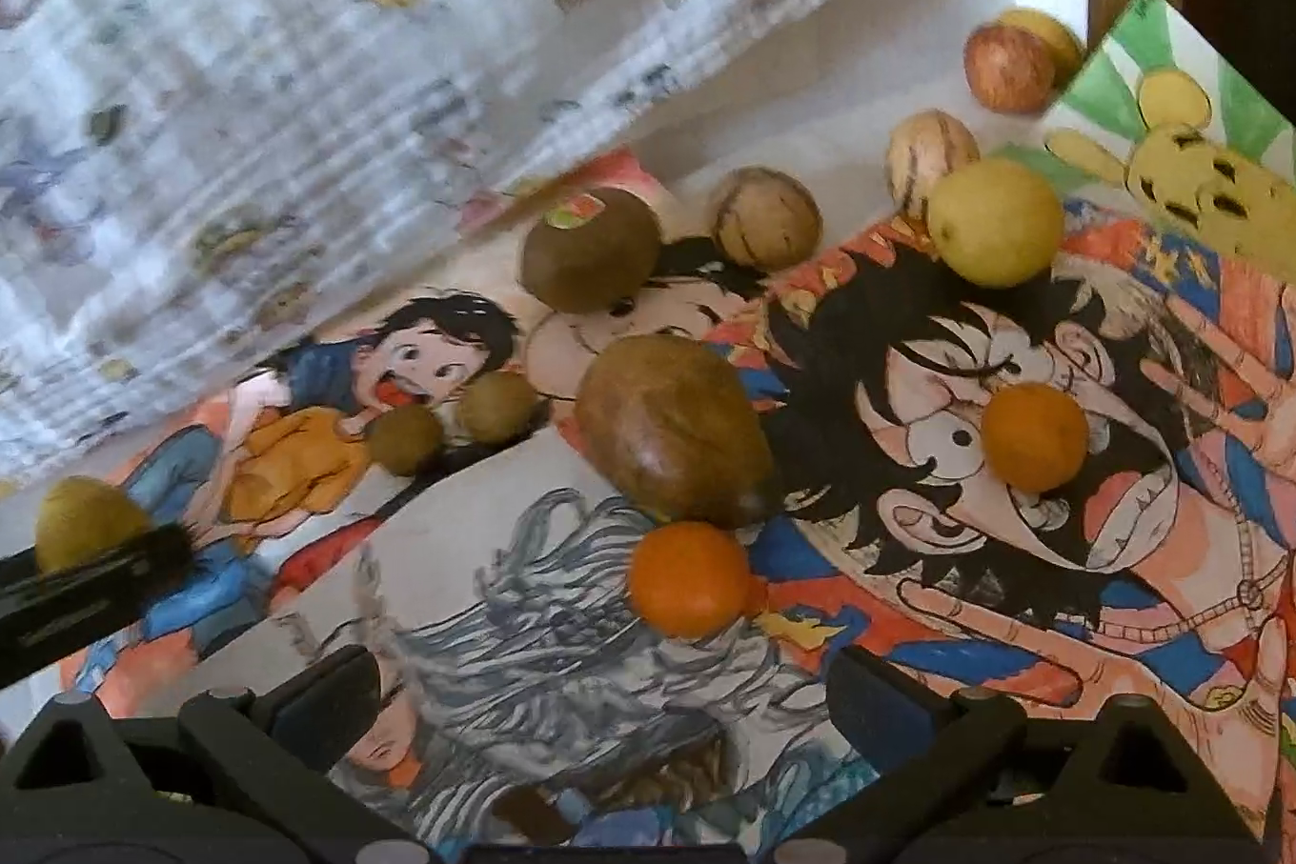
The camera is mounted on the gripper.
the orange fruit @ (x=691, y=578) aperture needed: 0.03 metres
the striped melon or the brown-green mango in front: The brown-green mango
the stickered kiwi span across: 0.06 metres
depth of the yellow round fruit @ (x=996, y=221): 0.24 metres
